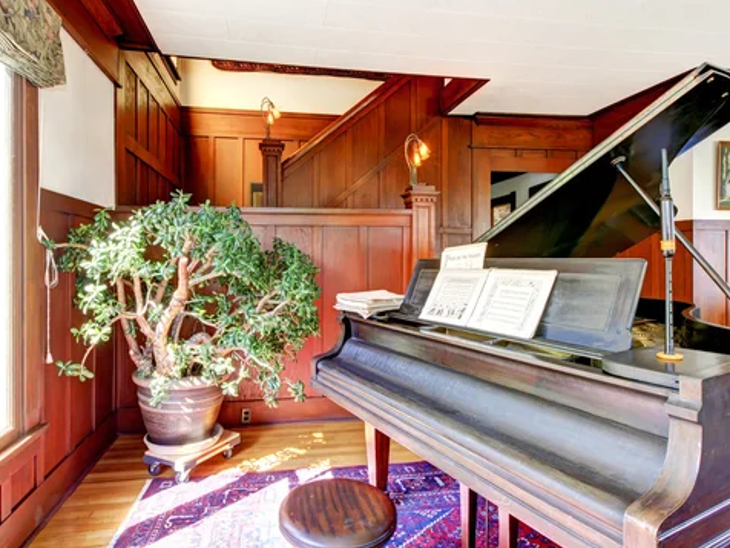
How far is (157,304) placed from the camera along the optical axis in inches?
78.6

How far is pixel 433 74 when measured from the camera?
3.11m

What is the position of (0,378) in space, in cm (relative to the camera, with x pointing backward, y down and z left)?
(-156, 43, 149)

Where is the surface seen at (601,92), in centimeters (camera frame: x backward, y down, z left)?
(-357, -153, -198)

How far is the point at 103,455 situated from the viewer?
2.36 m

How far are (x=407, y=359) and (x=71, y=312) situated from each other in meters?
1.83

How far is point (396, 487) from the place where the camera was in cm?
216

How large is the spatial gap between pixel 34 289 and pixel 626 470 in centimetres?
219

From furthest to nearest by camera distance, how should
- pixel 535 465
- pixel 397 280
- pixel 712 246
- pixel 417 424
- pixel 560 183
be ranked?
pixel 712 246
pixel 397 280
pixel 560 183
pixel 417 424
pixel 535 465

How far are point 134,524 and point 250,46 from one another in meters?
2.78

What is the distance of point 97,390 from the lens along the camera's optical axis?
2.35m

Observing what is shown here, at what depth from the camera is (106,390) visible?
2.49 meters

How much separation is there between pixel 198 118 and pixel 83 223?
3.00 m

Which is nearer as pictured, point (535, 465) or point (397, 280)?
point (535, 465)

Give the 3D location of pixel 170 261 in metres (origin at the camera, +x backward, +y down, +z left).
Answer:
(-1.88, -0.06, 0.93)

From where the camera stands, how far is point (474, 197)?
4.41 metres

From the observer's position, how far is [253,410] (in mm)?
2825

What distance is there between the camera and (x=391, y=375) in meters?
1.56

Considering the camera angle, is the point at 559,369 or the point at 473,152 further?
the point at 473,152

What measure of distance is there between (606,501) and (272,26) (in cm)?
269

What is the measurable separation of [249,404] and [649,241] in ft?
12.7

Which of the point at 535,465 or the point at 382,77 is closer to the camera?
the point at 535,465

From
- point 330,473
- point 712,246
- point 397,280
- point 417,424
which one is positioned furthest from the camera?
point 712,246
